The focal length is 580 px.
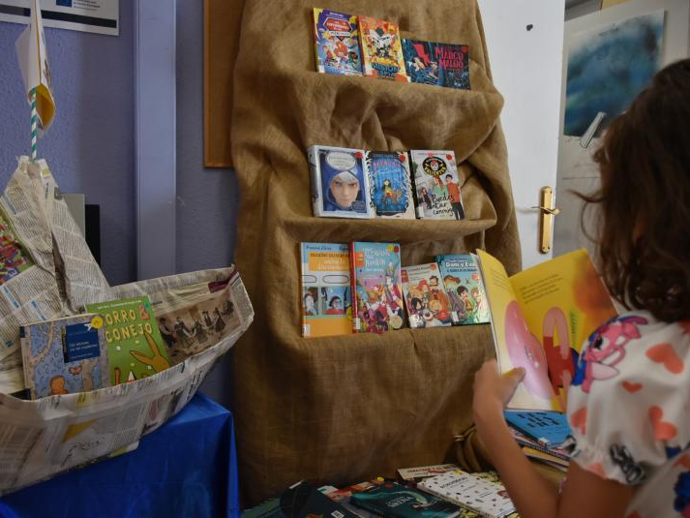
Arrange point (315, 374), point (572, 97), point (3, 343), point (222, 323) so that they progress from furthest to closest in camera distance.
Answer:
point (572, 97)
point (315, 374)
point (222, 323)
point (3, 343)

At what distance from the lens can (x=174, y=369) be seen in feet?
2.83

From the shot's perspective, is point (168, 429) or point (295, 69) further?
point (295, 69)

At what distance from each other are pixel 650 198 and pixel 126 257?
115 cm

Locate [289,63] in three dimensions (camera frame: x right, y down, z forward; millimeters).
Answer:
(-131, -464, 1371)

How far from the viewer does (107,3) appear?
1334mm

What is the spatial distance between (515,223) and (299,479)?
2.97ft

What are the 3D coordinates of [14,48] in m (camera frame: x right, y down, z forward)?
(-0.73, -0.46, 1.27)

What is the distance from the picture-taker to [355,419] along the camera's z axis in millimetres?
1359

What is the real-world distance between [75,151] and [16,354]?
0.64 meters

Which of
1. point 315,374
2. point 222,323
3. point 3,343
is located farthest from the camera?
point 315,374

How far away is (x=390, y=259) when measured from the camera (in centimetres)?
146

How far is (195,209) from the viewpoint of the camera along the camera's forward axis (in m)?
1.43

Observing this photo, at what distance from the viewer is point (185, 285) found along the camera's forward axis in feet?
3.59

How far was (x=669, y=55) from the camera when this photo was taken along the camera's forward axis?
2927mm

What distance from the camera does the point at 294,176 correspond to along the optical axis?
53.9 inches

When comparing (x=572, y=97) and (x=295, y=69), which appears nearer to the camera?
(x=295, y=69)

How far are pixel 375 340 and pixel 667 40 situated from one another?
2.58 m

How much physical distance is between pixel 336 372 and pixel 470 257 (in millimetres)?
525

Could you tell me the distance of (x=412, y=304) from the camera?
1.48m

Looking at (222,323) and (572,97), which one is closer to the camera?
(222,323)

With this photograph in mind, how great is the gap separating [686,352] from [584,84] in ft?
9.87

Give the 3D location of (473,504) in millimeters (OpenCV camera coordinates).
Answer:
(277, 528, 1233)
